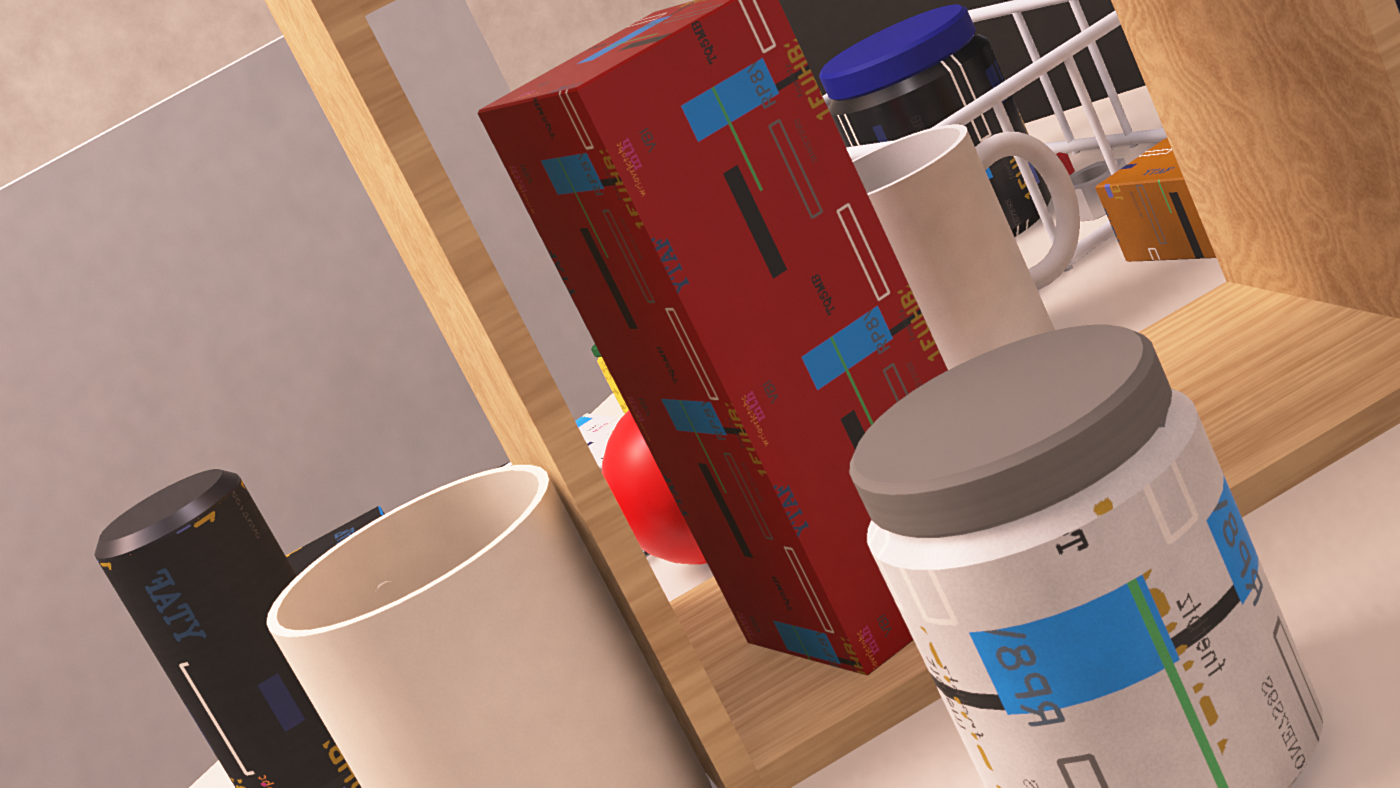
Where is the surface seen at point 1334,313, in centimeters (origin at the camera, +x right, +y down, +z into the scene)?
(22.0, -2.8, 70.1)

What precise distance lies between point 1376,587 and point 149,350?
754 millimetres

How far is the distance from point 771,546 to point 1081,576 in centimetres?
17.9

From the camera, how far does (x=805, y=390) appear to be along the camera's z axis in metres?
0.595

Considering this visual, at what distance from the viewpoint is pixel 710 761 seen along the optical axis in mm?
587

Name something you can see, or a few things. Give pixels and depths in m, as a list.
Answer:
- jar [1083, 573]: 0.446 m

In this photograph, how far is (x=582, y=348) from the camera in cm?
140.0

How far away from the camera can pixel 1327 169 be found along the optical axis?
2.183 feet

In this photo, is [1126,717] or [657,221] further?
[657,221]

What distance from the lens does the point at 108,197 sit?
111.5 centimetres

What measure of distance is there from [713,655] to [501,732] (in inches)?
5.38

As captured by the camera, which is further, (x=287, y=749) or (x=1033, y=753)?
(x=287, y=749)

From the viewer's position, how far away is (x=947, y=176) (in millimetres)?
786

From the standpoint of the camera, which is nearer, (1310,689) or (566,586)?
(1310,689)

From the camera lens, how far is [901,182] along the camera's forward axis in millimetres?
780

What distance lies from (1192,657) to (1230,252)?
338 millimetres

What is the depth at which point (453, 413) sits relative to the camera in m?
1.290

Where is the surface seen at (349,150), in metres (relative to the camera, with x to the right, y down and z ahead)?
(-0.114, -0.079, 0.660)
